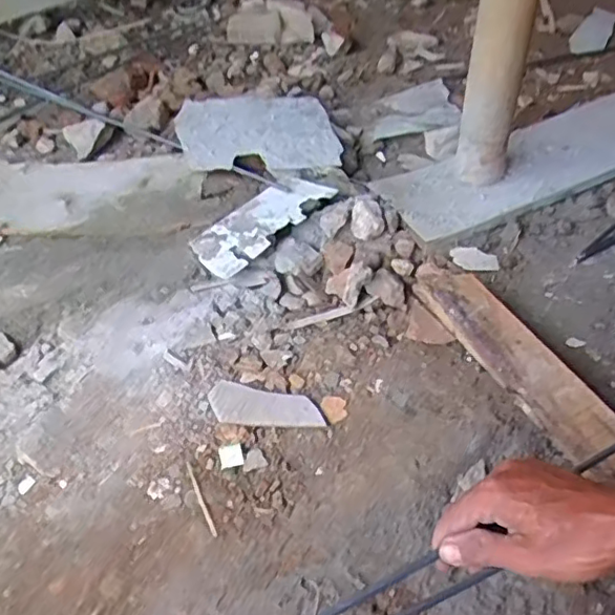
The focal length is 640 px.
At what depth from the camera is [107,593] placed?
56.4 centimetres

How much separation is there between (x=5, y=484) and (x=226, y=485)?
0.717ft

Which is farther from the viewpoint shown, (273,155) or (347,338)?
(273,155)

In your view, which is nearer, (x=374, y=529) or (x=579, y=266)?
(x=374, y=529)

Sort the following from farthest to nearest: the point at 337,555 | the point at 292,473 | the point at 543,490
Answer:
the point at 292,473
the point at 337,555
the point at 543,490

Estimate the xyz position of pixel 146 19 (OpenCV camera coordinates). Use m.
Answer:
(-0.329, -0.589, 1.299)

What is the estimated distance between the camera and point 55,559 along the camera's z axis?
1.912ft

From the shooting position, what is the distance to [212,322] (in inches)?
29.90

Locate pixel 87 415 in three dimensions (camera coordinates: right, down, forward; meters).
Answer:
(-0.235, 0.115, 0.679)

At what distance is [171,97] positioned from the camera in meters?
1.112

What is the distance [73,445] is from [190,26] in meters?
0.946

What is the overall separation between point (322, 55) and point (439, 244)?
54.3 centimetres

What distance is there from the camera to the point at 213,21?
4.242 feet

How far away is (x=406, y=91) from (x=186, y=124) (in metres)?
0.405

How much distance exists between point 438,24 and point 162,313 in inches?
33.30

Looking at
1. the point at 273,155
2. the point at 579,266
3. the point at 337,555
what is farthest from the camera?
the point at 273,155

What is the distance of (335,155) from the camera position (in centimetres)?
95.2

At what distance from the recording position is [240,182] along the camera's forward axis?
3.057ft

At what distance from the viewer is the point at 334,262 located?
32.26 inches

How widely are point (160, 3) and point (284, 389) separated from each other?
39.69 inches

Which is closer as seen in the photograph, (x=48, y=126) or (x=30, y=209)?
(x=30, y=209)

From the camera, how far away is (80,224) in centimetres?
88.4

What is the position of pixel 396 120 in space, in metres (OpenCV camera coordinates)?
(0.151, -0.319, 1.082)
